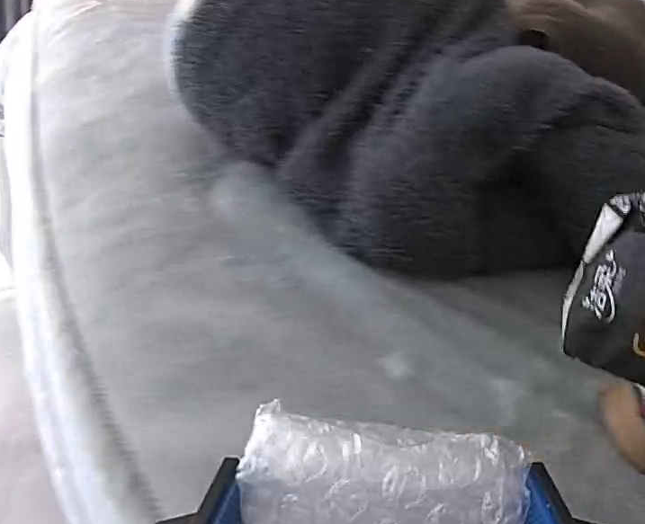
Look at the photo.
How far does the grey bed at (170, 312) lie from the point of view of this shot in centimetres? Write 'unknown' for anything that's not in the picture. 24.0
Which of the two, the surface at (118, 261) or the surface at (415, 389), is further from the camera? surface at (118, 261)
